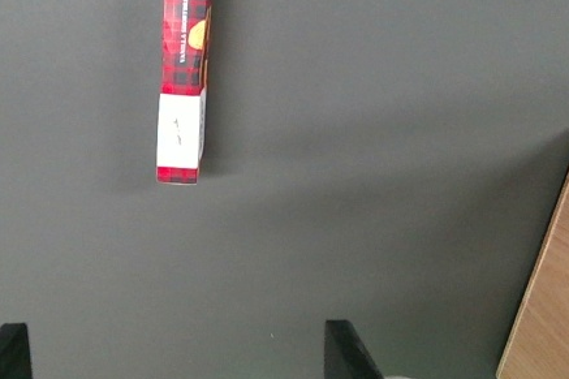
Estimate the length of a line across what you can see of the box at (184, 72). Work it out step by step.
Actual size ≈ 4.2 cm
Edge pixels: (162, 71), (206, 73)
Size in pixels = sqrt((206 - 162)^2 + (73 - 71)^2) = 44 px
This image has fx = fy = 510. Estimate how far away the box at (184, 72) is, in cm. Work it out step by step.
Depth = focal length * actual size / size in pixels = 510 * 4.2 / 44 = 48.7 cm
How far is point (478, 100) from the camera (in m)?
0.57
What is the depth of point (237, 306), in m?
0.66
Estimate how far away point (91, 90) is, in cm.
59.0
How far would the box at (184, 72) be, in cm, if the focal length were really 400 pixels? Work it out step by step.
Depth = focal length * actual size / size in pixels = 400 * 4.2 / 44 = 38.2 cm
